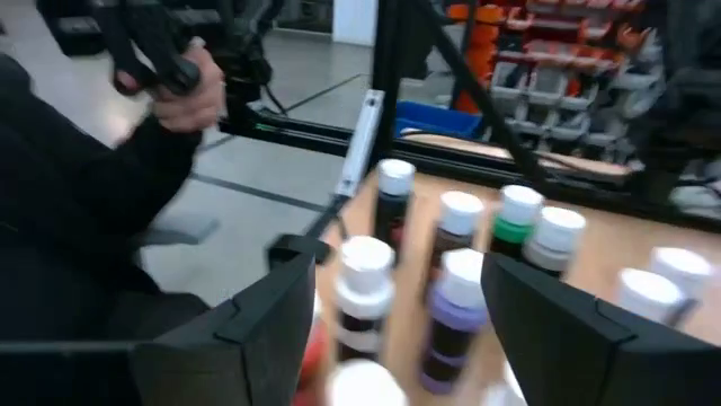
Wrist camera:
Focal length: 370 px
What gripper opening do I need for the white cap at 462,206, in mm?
27

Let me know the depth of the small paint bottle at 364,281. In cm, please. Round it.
20

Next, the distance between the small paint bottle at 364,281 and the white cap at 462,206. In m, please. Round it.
0.10

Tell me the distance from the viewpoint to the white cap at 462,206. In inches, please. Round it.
10

